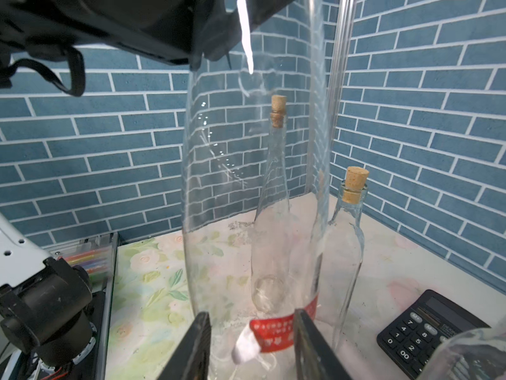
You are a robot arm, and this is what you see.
**Question:** Say how the jaws should travel, in their own frame, to arrive at the bottle seen at <486, 345>. In centimeters, please. Reply in plain English.
**Answer:** The three-part move needed to put the fingertips on the bottle seen at <486, 345> is 16.4 centimetres to the right, 6.1 centimetres down and 2.6 centimetres forward.

**Question:** Say how the jaws should travel, in their own frame, to arrive at the black calculator. In centimeters, please. Reply in plain English.
**Answer:** The three-part move needed to put the fingertips on the black calculator is 31.2 centimetres to the right, 24.2 centimetres down and 17.3 centimetres forward.

